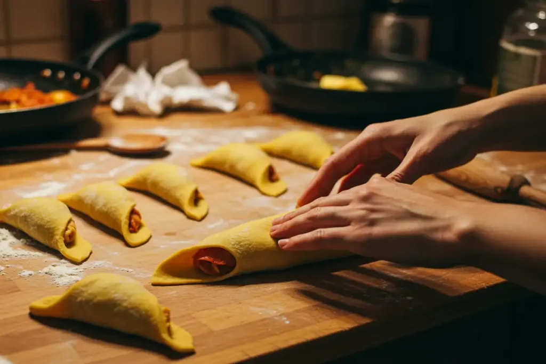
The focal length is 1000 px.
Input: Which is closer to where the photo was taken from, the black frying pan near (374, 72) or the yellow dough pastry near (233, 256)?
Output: The yellow dough pastry is closer to the camera.
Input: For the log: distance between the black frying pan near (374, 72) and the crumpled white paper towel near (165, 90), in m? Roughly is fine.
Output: Approximately 0.29 meters.
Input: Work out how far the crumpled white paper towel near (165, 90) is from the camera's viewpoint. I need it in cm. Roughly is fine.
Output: Its depth is about 124 centimeters.
